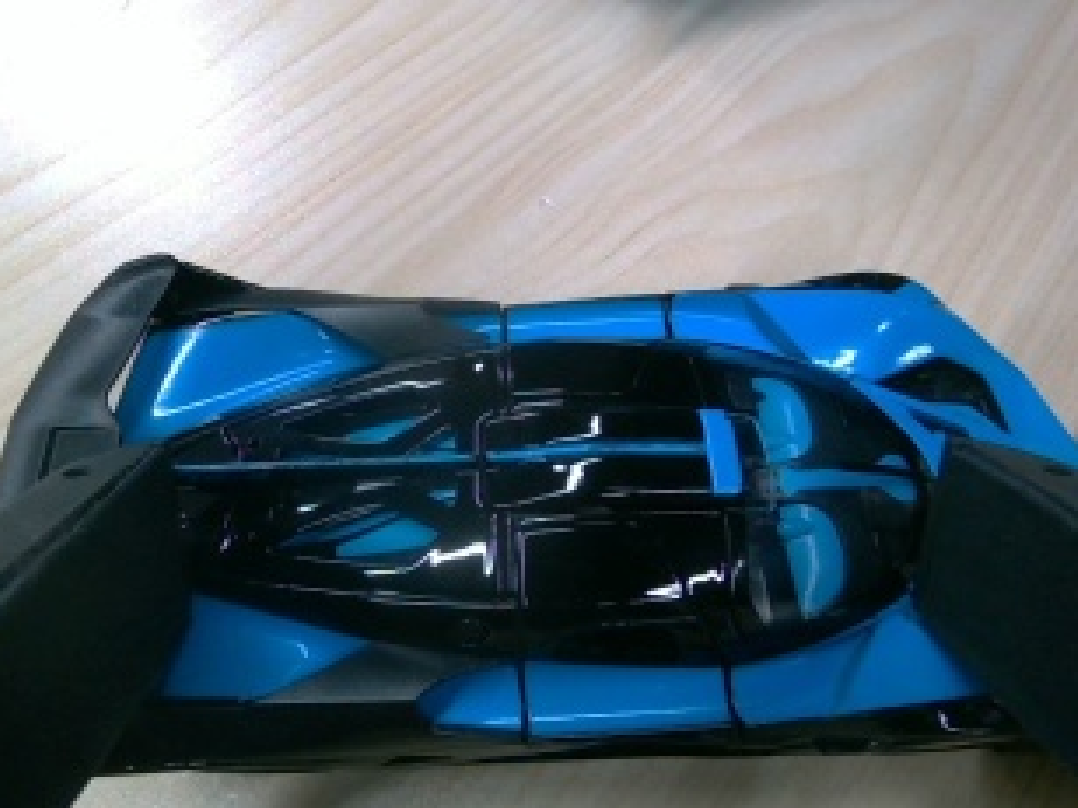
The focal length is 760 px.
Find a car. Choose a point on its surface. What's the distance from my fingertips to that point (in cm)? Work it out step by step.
Where the fingertips would meet: pixel (541, 470), depth ≈ 11.4 cm
Car: pixel (554, 515), depth ≈ 8.6 cm
Forward = object depth - fingertip depth = 8.6 - 11.4 = -2.8 cm
Right of the fingertips ≈ -0.1 cm
Down from the fingertips ≈ 0.3 cm
Total distance = √(forward² + right² + down²) = √((-2.8)² + (-0.1)² + 0.3²) = 2.8 cm
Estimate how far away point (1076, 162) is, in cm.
16.1
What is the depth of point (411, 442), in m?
0.090
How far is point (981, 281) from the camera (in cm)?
14.7
